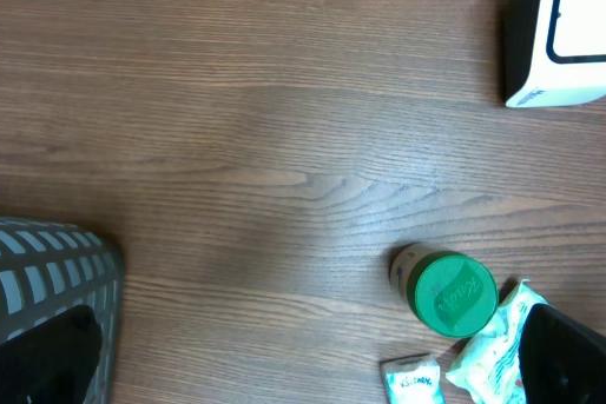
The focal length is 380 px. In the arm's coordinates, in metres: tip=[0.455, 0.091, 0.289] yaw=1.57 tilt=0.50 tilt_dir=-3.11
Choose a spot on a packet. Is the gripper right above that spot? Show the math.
Packet: pixel (409, 372)
Spot straight below the gripper: (289, 239)
Error right in the image ≈ 0.113 m
Error up in the image ≈ -0.121 m
Image right, in the arm's axes = (cos(yaw), sin(yaw)) = (cos(1.57), sin(1.57)) = (0.001, 1.000)
Image up, in the arm's axes = (-sin(yaw), cos(yaw)) = (-1.000, 0.001)
Move = error right * image right + error up * image up = 0.113 * (0.001, 1.000) + (-0.121) * (-1.000, 0.001) = (0.121, 0.113) m
New position = tip + move = (0.455, 0.091) + (0.121, 0.113) = (0.576, 0.204) m
Distance to move = sqrt(0.121^2 + 0.113^2) = 0.166 m
Lined up (within 0.02 m)? 0.166 >= 0.02, so no
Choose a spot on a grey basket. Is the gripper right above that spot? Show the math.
Grey basket: pixel (4, 270)
Spot straight below the gripper: (289, 239)
Error right in the image ≈ -0.150 m
Error up in the image ≈ -0.005 m
Image right, in the arm's axes = (cos(yaw), sin(yaw)) = (cos(1.57), sin(1.57)) = (0.001, 1.000)
Image up, in the arm's axes = (-sin(yaw), cos(yaw)) = (-1.000, 0.001)
Move = error right * image right + error up * image up = -0.150 * (0.001, 1.000) + (-0.005) * (-1.000, 0.001) = (0.005, -0.150) m
New position = tip + move = (0.455, 0.091) + (0.005, -0.150) = (0.460, -0.059) m
Distance to move = sqrt(0.005^2 + (-0.150)^2) = 0.150 m
Lined up (within 0.02 m)? 0.150 >= 0.02, so no
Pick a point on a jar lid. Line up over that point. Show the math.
Jar lid: pixel (454, 292)
Spot straight below the gripper: (289, 239)
Error right in the image ≈ 0.129 m
Error up in the image ≈ -0.034 m
Image right, in the arm's axes = (cos(yaw), sin(yaw)) = (cos(1.57), sin(1.57)) = (0.001, 1.000)
Image up, in the arm's axes = (-sin(yaw), cos(yaw)) = (-1.000, 0.001)
Move = error right * image right + error up * image up = 0.129 * (0.001, 1.000) + (-0.034) * (-1.000, 0.001) = (0.034, 0.129) m
New position = tip + move = (0.455, 0.091) + (0.034, 0.129) = (0.489, 0.220) m
Distance to move = sqrt(0.034^2 + 0.129^2) = 0.133 m
Lined up to begin with (within 0.02 m)? 0.133 >= 0.02, so no
